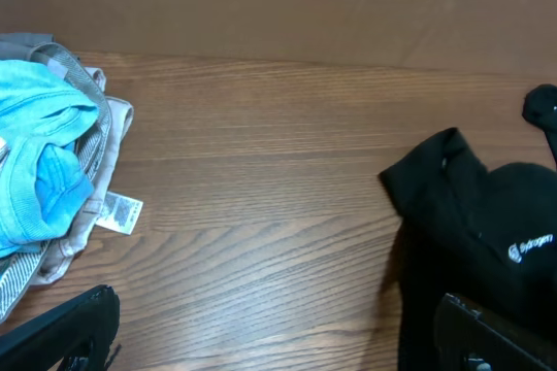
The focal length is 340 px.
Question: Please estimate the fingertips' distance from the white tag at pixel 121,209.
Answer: 29.8 centimetres

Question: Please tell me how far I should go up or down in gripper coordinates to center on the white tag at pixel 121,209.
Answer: down by 10.1 centimetres

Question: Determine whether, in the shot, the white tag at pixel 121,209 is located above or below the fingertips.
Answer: above

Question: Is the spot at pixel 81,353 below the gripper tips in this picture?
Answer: yes

